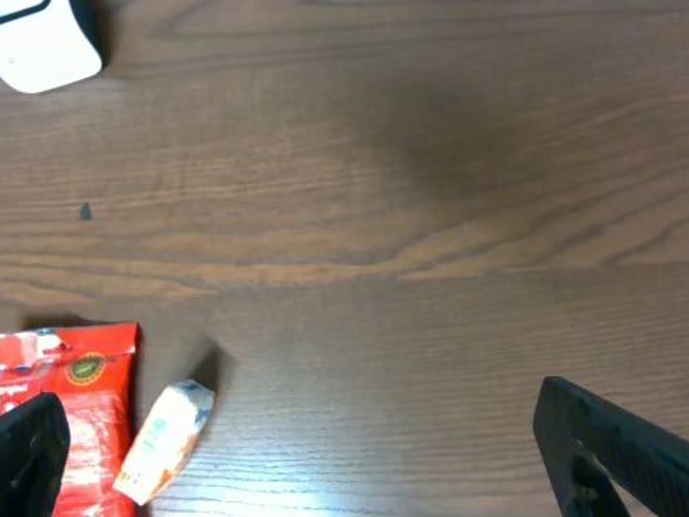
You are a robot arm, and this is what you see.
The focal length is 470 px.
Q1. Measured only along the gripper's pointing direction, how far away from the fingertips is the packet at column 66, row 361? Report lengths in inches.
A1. 8.3 inches in the pointing direction.

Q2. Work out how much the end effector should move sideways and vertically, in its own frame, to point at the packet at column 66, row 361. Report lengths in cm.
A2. You'd move 16.8 centimetres to the left and 14.4 centimetres down.

